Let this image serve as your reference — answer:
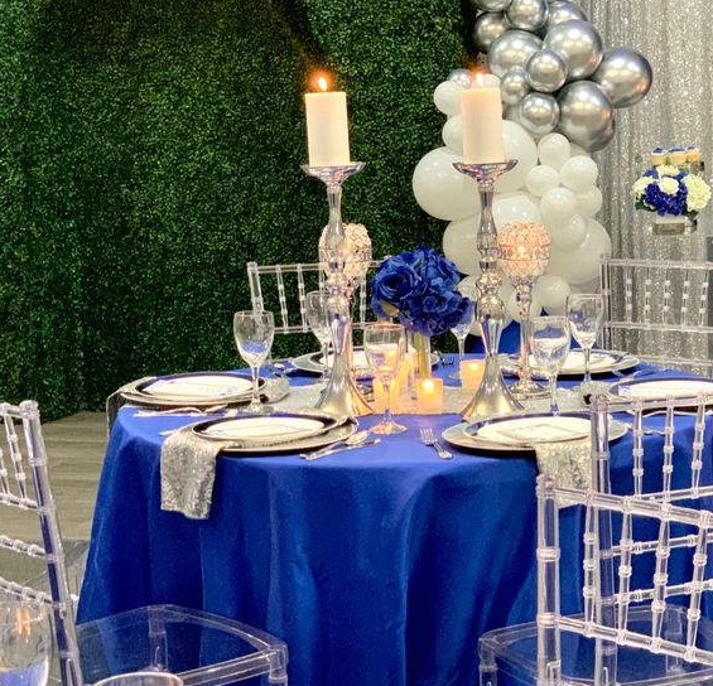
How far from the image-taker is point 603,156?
6.84 meters

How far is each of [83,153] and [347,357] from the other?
441cm

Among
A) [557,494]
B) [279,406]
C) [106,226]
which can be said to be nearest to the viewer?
[557,494]

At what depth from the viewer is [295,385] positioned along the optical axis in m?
3.53

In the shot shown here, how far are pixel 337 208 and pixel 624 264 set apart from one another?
147cm

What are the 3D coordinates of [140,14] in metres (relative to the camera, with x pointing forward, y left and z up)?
(7.05, 1.06, 1.61)

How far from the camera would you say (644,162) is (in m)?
6.71

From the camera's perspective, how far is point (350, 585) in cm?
274

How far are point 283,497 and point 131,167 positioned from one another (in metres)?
4.74

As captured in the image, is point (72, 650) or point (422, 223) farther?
point (422, 223)

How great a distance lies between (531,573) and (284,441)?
54 cm

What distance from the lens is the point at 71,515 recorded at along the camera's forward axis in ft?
17.8

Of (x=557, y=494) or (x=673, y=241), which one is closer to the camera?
(x=557, y=494)

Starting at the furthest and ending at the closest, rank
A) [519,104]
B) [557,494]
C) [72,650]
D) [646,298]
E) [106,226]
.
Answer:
[106,226] → [519,104] → [646,298] → [72,650] → [557,494]

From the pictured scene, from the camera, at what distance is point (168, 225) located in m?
7.13

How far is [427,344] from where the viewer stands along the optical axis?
324cm

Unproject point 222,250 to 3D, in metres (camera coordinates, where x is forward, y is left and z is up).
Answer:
(7.04, 0.65, 0.45)

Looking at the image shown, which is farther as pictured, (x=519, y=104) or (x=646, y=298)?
(x=519, y=104)

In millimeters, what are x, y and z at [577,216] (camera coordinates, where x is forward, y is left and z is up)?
(6067, -932, 535)

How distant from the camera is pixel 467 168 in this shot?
9.41 ft

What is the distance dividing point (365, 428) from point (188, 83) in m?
4.40

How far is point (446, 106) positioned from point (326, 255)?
3.16 m

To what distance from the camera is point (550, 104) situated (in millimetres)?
5953
